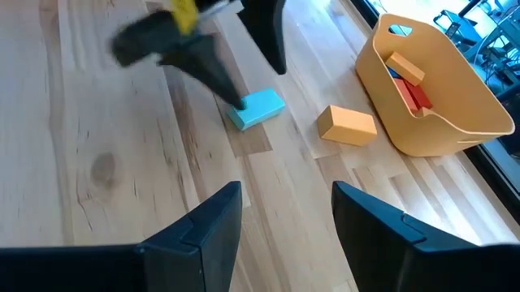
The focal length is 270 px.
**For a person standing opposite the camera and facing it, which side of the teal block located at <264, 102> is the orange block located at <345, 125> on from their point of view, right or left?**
left

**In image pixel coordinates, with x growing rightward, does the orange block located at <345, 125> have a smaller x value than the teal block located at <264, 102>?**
no

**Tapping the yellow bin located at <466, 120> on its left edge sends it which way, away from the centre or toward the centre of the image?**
away from the centre

